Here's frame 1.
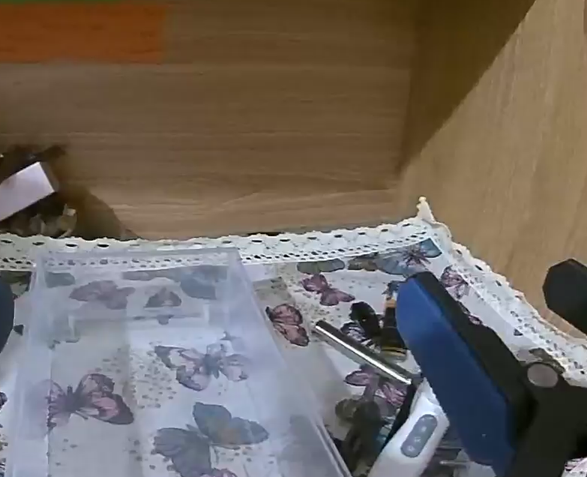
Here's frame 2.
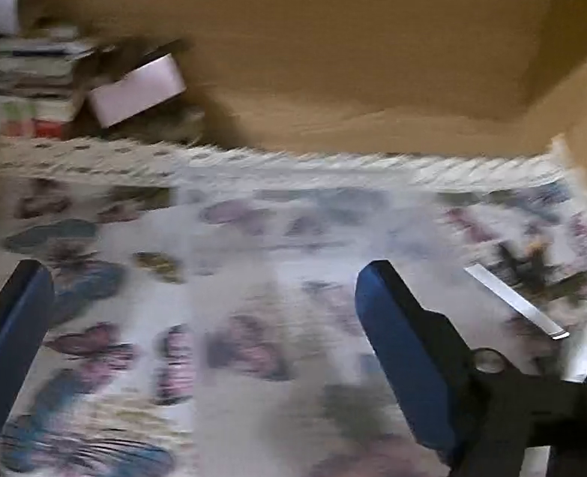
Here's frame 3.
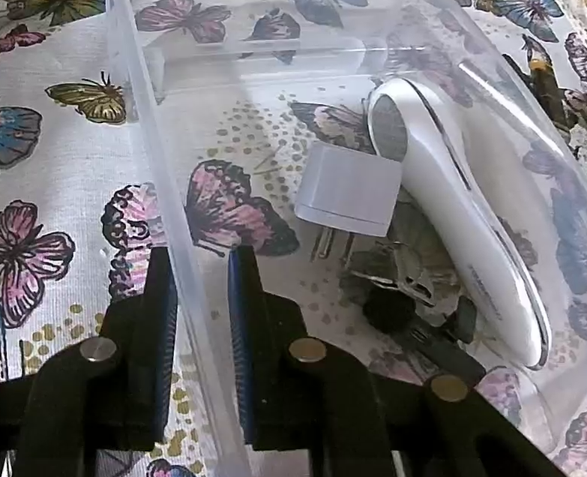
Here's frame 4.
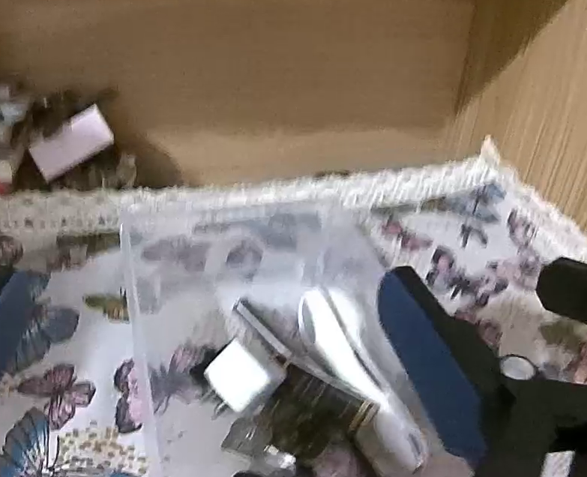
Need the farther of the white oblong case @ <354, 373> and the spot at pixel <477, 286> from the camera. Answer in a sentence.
That's the spot at pixel <477, 286>.
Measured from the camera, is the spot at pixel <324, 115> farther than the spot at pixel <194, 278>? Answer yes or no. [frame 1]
Yes.
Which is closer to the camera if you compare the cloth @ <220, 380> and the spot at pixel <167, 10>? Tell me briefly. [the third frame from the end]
The cloth @ <220, 380>, I think.
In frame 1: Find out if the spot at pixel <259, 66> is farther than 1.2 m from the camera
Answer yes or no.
No.
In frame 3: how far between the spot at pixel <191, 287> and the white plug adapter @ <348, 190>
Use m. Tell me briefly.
Roughly 0.077 m.
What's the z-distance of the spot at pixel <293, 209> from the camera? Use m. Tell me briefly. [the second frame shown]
0.389 m, roughly.
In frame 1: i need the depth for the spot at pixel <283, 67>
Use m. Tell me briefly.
Maybe 0.499 m.
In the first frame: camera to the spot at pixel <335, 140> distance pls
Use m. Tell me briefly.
0.570 m.
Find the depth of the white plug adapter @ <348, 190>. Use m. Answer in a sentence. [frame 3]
I'd say 0.165 m.
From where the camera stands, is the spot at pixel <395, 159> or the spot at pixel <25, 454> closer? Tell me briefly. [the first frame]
Closer: the spot at pixel <25, 454>
